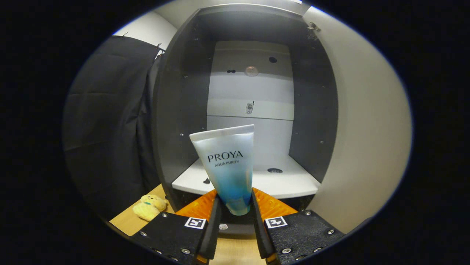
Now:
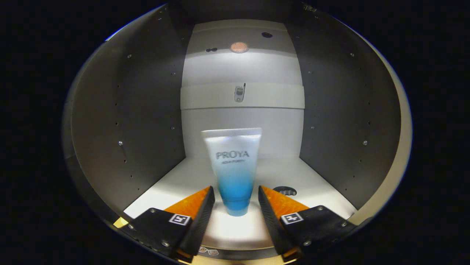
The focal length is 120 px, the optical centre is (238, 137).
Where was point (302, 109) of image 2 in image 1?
[291, 120]
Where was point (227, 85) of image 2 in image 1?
[241, 101]
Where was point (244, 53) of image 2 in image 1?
[255, 77]
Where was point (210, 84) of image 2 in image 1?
[230, 99]
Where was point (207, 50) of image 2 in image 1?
[228, 71]
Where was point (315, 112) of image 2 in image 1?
[300, 123]
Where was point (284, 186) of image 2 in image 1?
[274, 168]
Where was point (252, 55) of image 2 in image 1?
[260, 78]
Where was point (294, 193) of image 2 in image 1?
[281, 171]
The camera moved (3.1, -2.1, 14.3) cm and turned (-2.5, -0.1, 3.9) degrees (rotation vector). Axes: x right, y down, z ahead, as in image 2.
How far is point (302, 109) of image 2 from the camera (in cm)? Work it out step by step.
Same point in image 1: (291, 120)
Lens distortion: too large to triangulate
Depth by eye ≈ 29.0 cm
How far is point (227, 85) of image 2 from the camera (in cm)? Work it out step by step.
Same point in image 1: (241, 101)
Lens distortion: too large to triangulate
Depth by eye ≈ 28.3 cm
